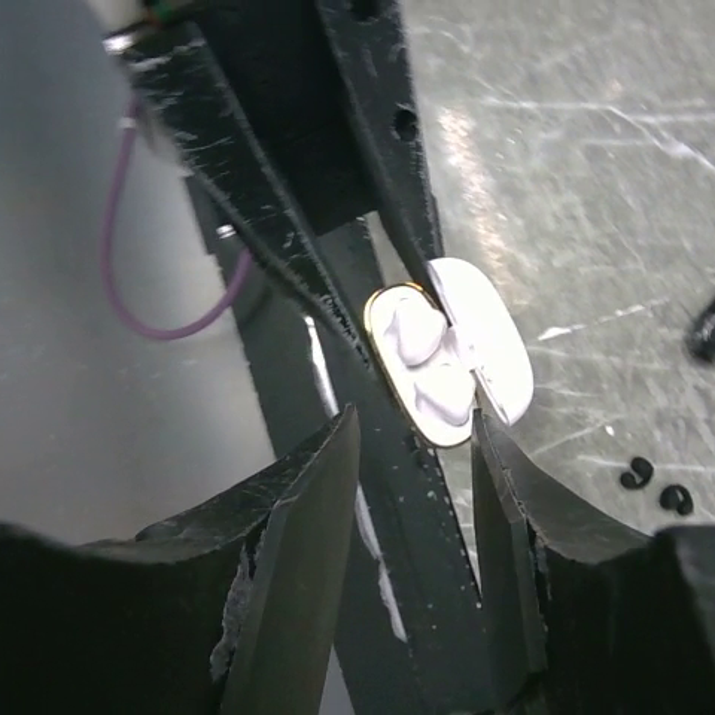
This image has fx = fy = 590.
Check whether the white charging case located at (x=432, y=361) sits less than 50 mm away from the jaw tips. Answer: yes
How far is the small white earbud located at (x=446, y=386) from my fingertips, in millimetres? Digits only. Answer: 23
